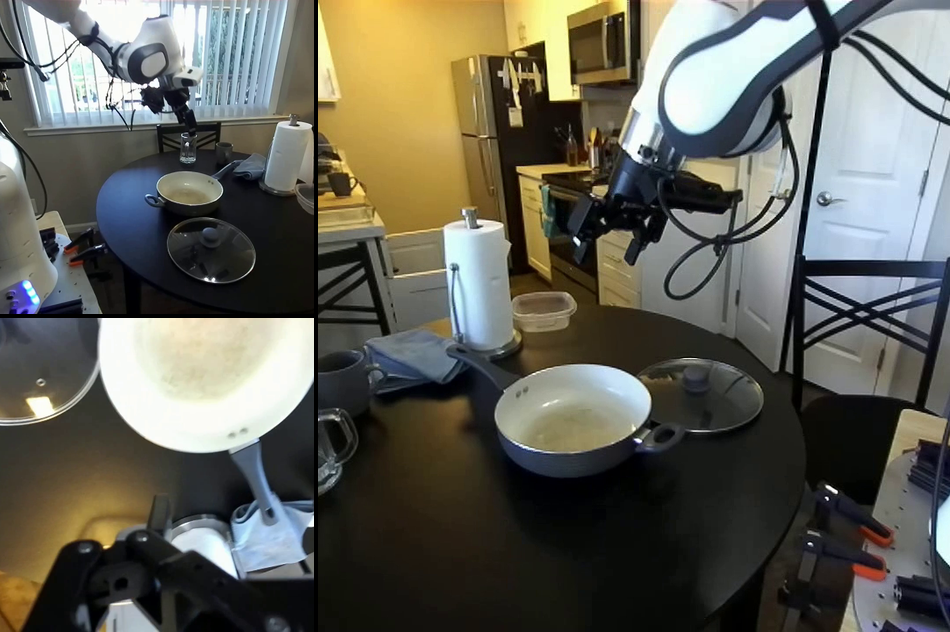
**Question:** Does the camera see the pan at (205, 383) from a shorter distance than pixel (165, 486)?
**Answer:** Yes.

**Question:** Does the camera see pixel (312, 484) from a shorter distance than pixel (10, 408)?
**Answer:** No.

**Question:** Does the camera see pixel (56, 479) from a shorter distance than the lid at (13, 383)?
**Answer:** No.

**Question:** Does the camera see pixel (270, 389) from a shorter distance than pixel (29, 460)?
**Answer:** Yes.

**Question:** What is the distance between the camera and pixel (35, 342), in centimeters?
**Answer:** 39.9 cm.

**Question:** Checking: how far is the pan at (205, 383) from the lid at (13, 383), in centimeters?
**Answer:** 24.7 cm.

